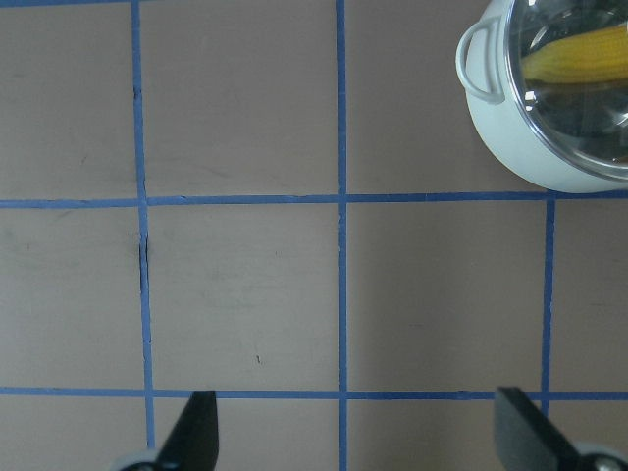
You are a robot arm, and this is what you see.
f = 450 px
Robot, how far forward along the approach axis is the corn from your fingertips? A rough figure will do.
about 29 centimetres
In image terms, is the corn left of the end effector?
no
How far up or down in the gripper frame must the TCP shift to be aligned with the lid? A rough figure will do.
up: 21 centimetres
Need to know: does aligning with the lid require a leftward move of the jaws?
no
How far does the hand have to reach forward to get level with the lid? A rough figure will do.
about 29 centimetres
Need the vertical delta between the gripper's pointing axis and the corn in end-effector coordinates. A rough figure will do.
up: 20 centimetres
